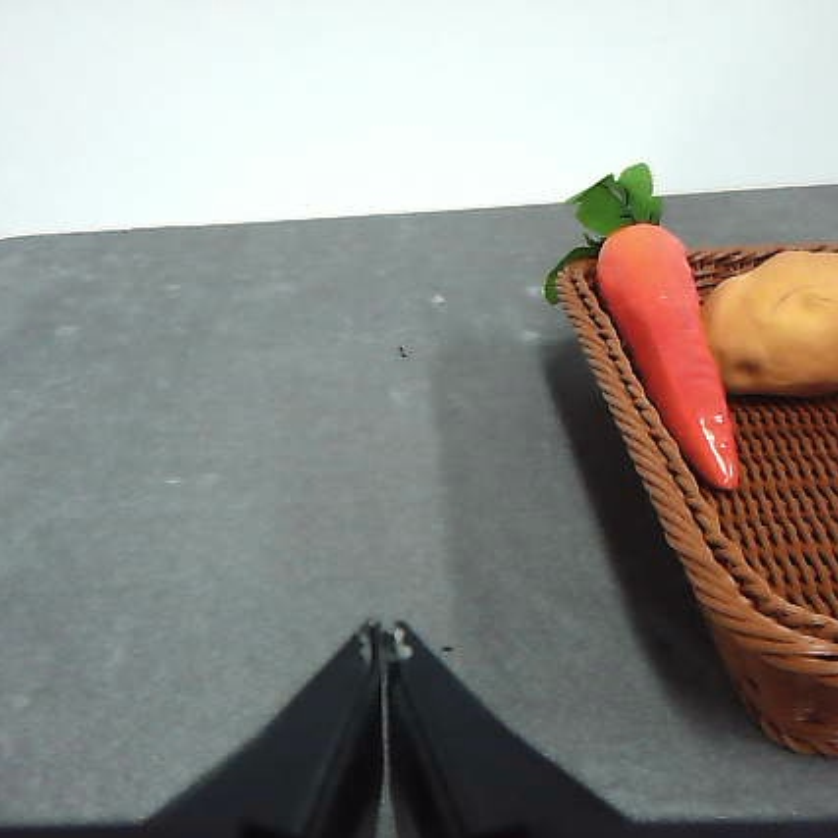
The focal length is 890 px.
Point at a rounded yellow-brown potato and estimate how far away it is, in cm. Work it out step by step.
Pixel: (797, 324)
Endpoints: (805, 252), (805, 395)
Span in the image = 395 - 252 = 143 px
True span ≈ 6.3 cm
Distance = focal length × true span / span in the image = 890 × 6.3 / 143 = 39.2 cm
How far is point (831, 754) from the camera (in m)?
0.252
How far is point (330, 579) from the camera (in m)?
0.330
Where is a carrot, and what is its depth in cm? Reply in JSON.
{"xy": [646, 283], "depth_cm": 38.8}
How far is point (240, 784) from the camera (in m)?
0.084
